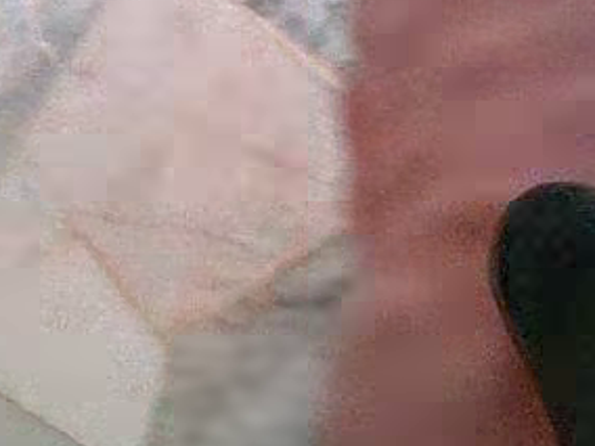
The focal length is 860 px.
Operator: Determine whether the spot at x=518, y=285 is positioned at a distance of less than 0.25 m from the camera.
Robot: yes
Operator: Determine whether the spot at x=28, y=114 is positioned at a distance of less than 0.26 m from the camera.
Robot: no
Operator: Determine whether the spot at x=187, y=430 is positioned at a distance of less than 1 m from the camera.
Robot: yes
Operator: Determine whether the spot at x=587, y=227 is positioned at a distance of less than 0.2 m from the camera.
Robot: yes
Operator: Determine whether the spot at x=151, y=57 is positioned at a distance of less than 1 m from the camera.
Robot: yes
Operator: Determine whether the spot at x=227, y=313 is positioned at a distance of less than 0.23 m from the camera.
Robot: no
